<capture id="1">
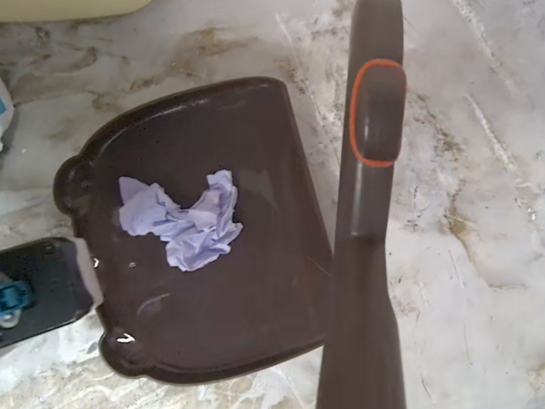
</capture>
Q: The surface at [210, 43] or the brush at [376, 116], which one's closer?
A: the brush at [376, 116]
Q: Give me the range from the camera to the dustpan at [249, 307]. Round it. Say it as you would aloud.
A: twelve inches
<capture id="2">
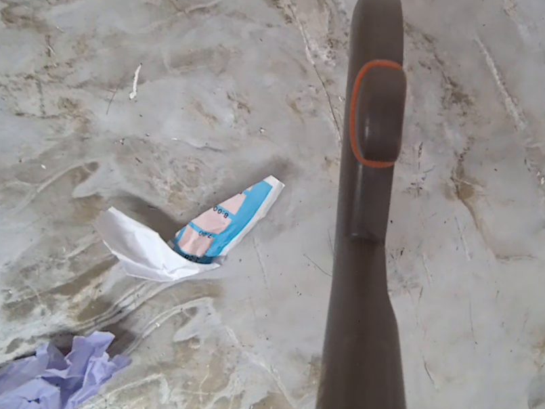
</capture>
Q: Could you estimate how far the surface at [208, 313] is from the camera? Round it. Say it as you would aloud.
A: eleven inches
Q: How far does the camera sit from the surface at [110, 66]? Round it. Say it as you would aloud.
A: eleven inches
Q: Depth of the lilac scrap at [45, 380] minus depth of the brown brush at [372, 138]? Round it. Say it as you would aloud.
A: five inches
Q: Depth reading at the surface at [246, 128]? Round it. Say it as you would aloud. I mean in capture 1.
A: twelve inches
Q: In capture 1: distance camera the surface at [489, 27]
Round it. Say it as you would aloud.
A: fourteen inches
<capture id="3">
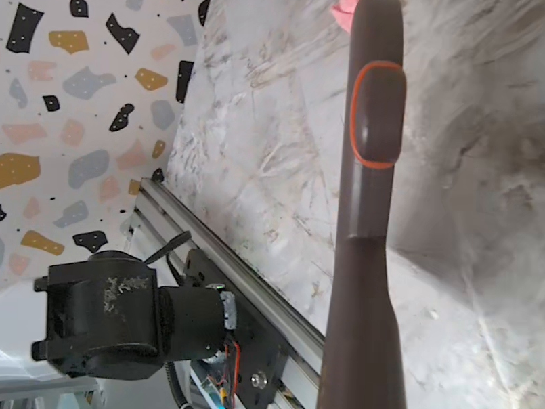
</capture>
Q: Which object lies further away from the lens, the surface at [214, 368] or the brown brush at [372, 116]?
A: the surface at [214, 368]
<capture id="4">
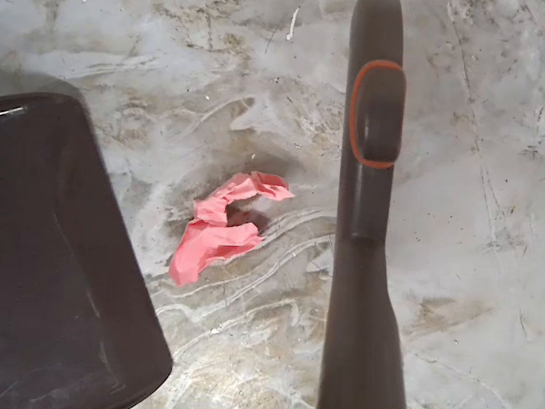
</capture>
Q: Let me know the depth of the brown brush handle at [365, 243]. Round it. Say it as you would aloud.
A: six inches
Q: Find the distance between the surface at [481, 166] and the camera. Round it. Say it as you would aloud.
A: twelve inches
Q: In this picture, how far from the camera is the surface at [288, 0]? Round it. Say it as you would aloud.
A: eleven inches
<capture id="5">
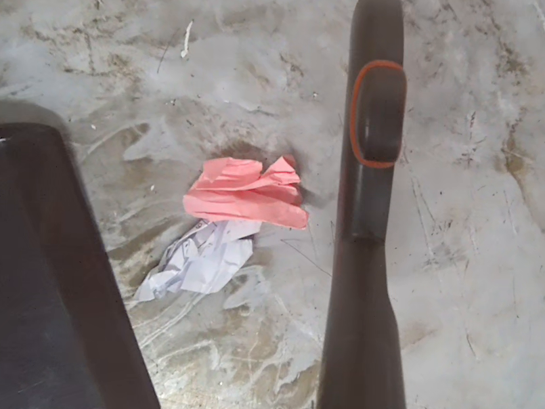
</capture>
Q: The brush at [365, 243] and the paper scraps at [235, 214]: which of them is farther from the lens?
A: the paper scraps
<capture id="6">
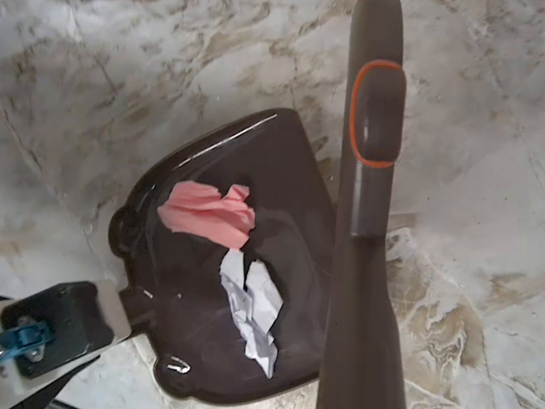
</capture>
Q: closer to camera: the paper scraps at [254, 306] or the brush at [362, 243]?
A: the brush
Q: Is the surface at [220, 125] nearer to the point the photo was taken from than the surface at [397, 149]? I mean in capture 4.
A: no
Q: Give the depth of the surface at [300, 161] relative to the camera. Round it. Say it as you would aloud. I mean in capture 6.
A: twelve inches
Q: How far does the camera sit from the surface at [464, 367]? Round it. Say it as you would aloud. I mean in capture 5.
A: eleven inches
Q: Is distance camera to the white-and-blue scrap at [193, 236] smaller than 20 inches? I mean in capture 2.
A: yes
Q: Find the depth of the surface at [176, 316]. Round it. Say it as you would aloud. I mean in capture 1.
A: twelve inches
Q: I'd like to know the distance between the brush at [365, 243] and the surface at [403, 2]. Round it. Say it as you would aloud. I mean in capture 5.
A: seven inches
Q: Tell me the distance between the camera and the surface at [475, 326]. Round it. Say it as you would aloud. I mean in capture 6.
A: thirteen inches
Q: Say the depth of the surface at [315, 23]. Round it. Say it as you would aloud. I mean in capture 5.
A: eleven inches
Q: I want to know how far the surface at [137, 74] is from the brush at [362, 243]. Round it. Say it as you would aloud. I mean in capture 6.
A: thirteen inches
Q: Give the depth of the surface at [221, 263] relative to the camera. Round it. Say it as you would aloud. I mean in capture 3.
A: nineteen inches
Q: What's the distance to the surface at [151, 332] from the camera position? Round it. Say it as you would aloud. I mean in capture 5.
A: eleven inches
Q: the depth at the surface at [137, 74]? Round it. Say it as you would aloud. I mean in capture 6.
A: seventeen inches
